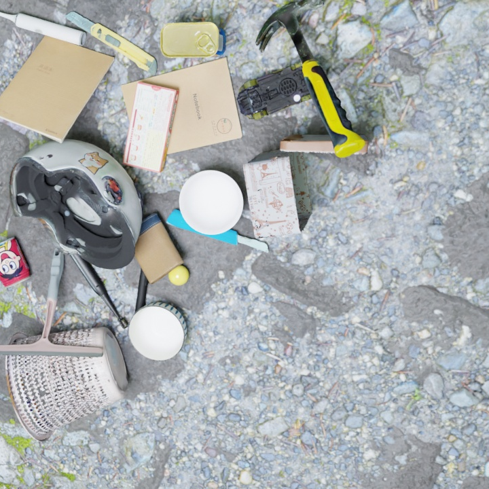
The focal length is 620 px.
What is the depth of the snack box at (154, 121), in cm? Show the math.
Edges: (158, 85), (142, 169)
Physical size ≈ 16.1 cm
Size in the image = √((158 - 142)² + (169 - 85)²) = 86 px
Depth = focal length × physical size / size in the image = 620 × 16.1 / 86 = 116.1 cm
